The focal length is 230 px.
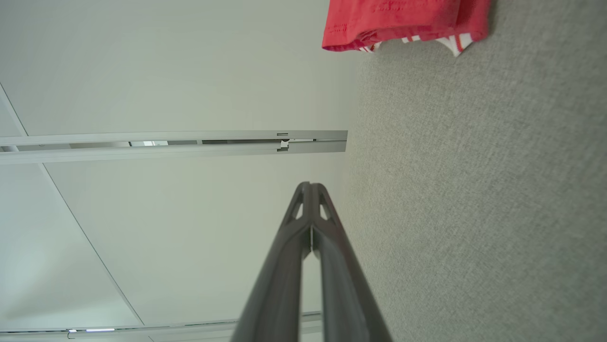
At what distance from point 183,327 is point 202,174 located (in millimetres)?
832

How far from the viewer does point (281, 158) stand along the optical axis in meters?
0.704

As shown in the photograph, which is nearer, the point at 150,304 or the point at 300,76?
the point at 300,76

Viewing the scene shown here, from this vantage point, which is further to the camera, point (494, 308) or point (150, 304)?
point (150, 304)

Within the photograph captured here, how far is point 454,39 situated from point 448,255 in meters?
0.149

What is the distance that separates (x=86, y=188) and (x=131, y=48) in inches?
16.83

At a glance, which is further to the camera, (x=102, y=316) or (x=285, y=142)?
(x=102, y=316)

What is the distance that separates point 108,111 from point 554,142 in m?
0.788

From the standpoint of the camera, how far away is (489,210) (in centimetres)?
13.6

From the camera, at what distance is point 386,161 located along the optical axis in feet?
0.845

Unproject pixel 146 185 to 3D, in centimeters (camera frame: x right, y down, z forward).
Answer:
(-45.4, 4.9, 67.9)

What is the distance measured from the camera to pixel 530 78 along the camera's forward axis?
110mm

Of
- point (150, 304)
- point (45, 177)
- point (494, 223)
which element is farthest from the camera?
point (150, 304)

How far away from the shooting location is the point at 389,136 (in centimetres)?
24.8

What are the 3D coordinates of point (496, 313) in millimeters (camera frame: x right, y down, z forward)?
(116, 86, 133)

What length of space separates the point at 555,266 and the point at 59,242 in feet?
3.770

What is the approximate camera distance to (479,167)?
0.142 meters

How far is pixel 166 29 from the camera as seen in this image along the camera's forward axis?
51.9cm

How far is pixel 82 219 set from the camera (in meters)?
0.708

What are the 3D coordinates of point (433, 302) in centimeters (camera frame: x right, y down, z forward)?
(10.8, 10.9, 18.7)

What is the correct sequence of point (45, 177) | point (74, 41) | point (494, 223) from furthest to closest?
point (45, 177) → point (74, 41) → point (494, 223)

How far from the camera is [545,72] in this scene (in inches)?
4.08

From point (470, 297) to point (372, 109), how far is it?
0.709 ft
